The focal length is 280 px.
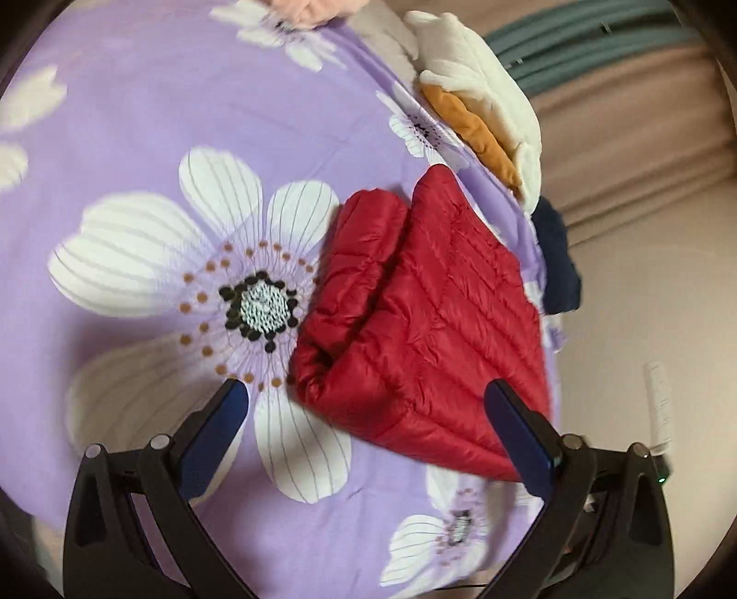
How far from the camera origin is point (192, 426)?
72 millimetres

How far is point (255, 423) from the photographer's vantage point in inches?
5.68

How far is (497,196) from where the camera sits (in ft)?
1.817

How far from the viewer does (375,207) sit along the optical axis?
0.659 feet

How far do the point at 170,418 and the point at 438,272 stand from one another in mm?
192

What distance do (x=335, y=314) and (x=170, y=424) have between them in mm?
115

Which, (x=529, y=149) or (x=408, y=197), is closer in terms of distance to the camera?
(x=408, y=197)

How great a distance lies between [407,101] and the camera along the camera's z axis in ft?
1.478

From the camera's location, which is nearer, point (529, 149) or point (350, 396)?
point (350, 396)

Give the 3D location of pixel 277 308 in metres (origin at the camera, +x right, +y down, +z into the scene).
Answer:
(-0.062, 0.003, 0.185)

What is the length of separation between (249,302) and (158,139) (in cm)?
14.9

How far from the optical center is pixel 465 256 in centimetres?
23.6

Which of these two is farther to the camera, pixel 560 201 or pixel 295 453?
pixel 560 201

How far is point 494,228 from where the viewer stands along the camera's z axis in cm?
60.2

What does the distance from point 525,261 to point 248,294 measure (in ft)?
2.207

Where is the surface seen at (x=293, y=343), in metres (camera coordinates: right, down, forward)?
(-0.051, 0.026, 0.184)

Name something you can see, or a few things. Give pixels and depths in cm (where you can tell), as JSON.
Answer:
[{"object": "bedspread", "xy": [138, 138]}, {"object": "jacket", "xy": [429, 332], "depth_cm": 18.0}]

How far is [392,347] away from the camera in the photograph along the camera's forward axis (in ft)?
0.494
